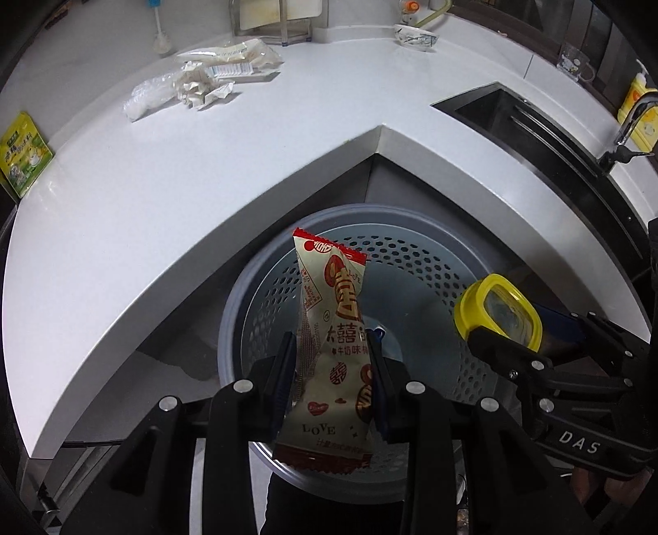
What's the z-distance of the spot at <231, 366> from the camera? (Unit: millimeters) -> The depth is 173 mm.
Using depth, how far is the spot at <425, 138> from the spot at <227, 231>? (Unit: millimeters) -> Just about 188 mm.
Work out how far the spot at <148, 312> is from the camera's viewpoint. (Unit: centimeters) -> Close to 13.3 cm.
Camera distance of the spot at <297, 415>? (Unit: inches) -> 3.1 in, roughly.
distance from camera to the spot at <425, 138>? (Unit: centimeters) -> Roughly 19.4 cm.
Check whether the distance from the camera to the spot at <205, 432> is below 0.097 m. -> Yep
